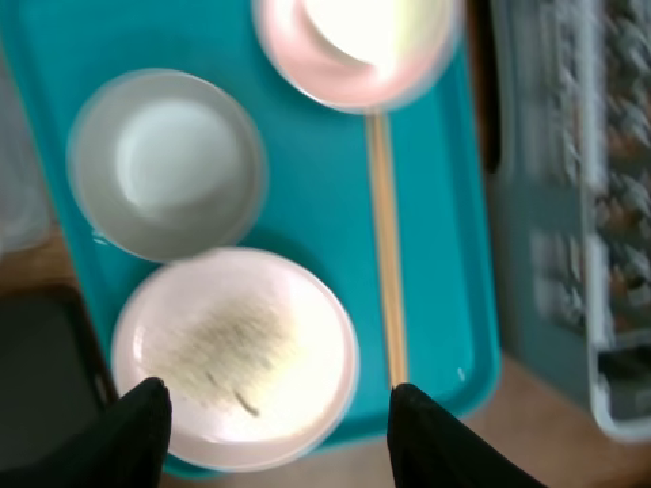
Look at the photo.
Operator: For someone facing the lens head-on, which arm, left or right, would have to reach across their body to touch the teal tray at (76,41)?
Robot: Left.
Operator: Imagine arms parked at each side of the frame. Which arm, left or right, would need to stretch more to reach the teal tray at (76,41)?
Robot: Right.
